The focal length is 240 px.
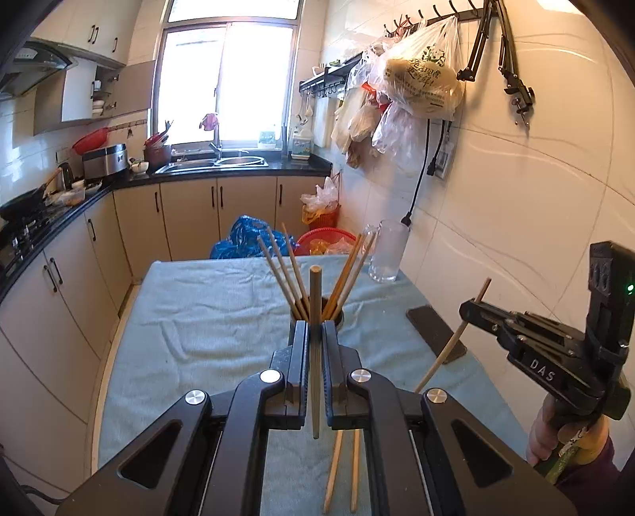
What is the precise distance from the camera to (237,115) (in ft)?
5.310

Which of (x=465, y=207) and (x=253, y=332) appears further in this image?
(x=465, y=207)

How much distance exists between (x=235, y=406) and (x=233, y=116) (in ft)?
6.811

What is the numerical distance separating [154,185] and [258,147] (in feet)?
2.996

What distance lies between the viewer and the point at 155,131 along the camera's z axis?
56.87 inches

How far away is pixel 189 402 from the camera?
6.2cm

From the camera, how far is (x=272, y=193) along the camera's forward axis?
145.4 cm

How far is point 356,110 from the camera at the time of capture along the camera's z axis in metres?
0.937

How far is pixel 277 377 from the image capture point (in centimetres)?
7.9

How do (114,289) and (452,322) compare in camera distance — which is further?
(114,289)

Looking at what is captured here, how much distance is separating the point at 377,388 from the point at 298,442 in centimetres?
28.7

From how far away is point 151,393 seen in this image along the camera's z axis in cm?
28.2

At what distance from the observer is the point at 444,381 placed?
14.77 inches

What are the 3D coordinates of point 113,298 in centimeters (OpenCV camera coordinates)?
(-125.2, 21.0, 112.0)

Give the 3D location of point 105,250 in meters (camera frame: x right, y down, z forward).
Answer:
(-1.239, -0.084, 1.044)

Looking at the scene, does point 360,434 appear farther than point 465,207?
No

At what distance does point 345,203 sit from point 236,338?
1.066 meters

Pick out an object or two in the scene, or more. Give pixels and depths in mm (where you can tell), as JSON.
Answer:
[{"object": "dark holder cup", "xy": [341, 318]}, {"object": "pale blue cloth", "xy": [206, 318], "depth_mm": 446}]
